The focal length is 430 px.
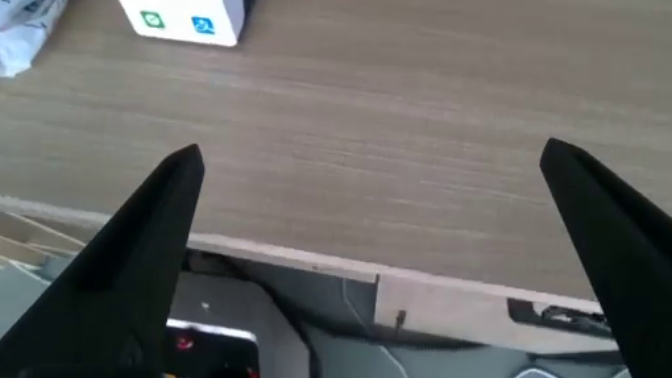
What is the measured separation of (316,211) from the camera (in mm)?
307

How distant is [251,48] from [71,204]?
18.4 cm

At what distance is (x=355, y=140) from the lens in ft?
1.067

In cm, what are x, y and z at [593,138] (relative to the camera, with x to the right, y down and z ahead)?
(19.4, -3.8, 32.4)

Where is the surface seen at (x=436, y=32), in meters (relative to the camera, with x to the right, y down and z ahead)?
(0.085, -0.132, 0.359)

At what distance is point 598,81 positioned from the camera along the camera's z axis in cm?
34.0

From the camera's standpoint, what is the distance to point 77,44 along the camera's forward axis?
0.363 metres

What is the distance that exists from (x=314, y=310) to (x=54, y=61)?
80.0 cm

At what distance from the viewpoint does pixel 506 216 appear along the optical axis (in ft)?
1.003

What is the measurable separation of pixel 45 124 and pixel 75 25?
0.323 ft

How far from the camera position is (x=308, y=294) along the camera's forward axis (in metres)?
1.035

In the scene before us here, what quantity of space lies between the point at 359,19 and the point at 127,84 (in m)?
0.200

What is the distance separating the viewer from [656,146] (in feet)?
1.056

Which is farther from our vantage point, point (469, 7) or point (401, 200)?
point (469, 7)

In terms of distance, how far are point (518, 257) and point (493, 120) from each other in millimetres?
105

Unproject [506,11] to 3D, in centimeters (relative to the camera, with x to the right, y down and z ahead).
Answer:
(14.7, -15.3, 36.6)

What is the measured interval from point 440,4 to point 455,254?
8.60 inches

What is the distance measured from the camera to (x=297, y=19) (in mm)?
366

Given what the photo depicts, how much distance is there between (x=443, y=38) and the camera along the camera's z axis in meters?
0.357
